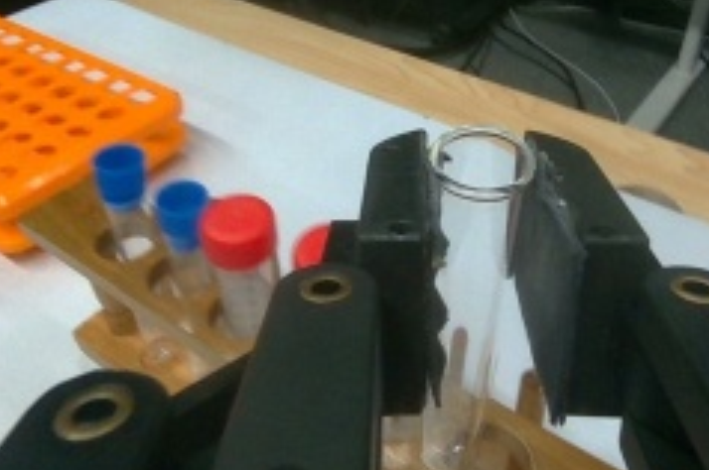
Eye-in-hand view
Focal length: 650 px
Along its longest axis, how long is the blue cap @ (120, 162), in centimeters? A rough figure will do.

2 centimetres.

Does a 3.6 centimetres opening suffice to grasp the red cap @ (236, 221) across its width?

Yep.

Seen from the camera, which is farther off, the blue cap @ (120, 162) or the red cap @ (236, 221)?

The blue cap.

